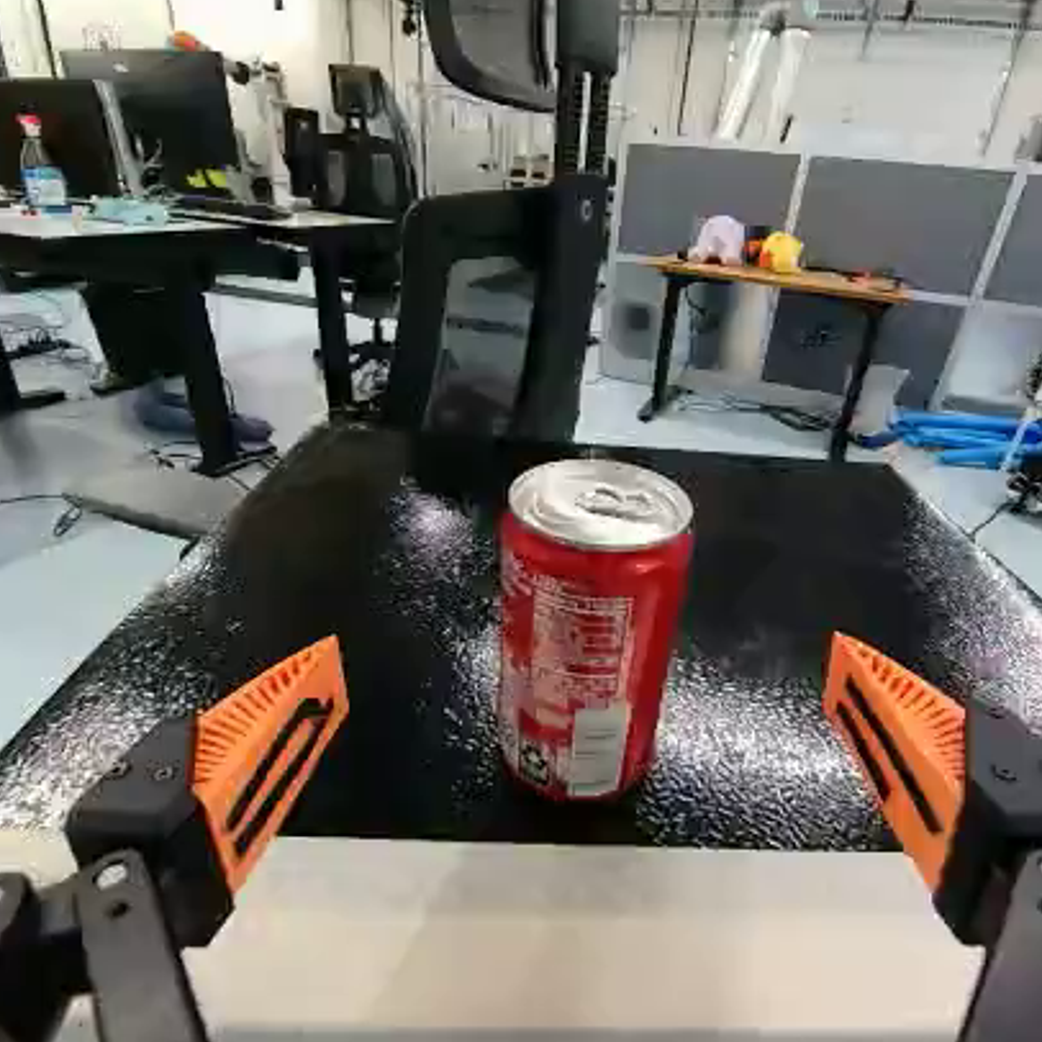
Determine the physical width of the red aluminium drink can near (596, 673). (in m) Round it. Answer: I'd say 0.06 m.
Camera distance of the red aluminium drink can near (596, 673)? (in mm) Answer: Around 187 mm.
